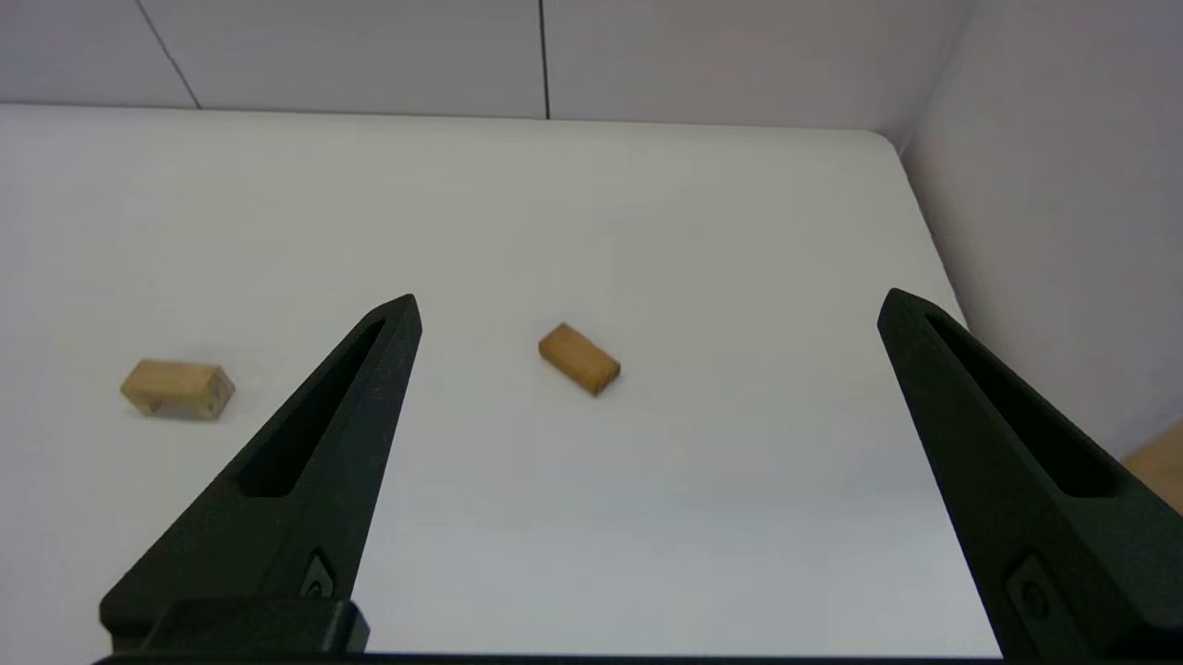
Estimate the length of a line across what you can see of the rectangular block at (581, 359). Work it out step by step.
Actual size ≈ 6.0 cm
Endpoints: (547, 334), (610, 381)
Size in the image = sqrt((610 - 547)^2 + (381 - 334)^2) = 79 px
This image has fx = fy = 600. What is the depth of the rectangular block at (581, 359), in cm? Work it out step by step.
Depth = focal length * actual size / size in the image = 600 * 6.0 / 79 = 45.6 cm
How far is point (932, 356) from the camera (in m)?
0.104
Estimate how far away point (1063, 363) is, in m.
0.403
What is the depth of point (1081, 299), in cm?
38.9
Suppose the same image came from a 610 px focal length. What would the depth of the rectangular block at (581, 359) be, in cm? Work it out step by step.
Depth = focal length * actual size / size in the image = 610 * 6.0 / 79 = 46.3 cm
